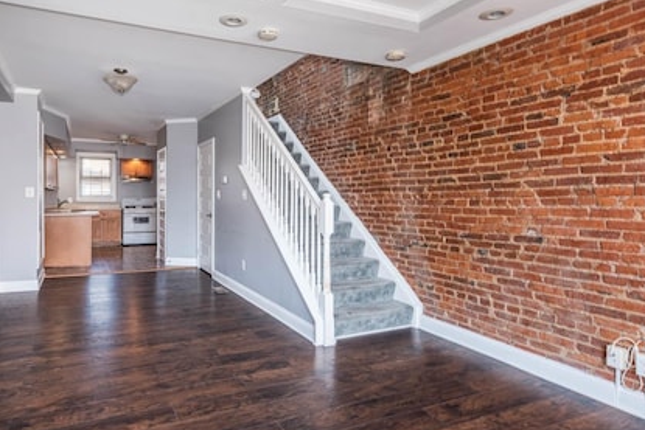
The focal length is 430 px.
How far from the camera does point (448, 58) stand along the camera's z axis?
142 inches

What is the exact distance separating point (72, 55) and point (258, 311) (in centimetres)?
305

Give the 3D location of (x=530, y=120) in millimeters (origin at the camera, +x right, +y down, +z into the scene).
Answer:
(1381, -646, 3055)

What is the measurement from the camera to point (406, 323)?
4061 millimetres

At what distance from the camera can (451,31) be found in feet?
10.4

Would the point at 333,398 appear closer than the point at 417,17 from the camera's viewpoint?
Yes

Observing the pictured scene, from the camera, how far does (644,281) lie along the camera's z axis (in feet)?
8.48

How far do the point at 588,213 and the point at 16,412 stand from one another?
11.5 ft

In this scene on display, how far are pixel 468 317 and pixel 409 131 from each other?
167cm

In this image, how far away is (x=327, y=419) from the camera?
2.38 meters

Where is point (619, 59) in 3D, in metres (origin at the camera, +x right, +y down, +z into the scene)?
(1.66, -0.89, 2.63)

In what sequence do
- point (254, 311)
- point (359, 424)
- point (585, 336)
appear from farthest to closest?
point (254, 311)
point (585, 336)
point (359, 424)

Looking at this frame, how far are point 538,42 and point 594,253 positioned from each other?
4.64 ft

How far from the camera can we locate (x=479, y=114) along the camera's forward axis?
339cm

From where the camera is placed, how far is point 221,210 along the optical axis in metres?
5.71

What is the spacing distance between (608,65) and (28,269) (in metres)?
5.91

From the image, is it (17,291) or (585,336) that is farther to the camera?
(17,291)

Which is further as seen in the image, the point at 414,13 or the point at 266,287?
the point at 266,287

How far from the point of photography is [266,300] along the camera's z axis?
14.5 feet

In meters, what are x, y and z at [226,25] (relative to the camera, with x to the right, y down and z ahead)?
(-0.68, -1.31, 2.84)

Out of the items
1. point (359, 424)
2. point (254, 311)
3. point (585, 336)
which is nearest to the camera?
point (359, 424)

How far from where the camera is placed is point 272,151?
4.31 m

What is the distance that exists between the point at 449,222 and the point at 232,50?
2389mm
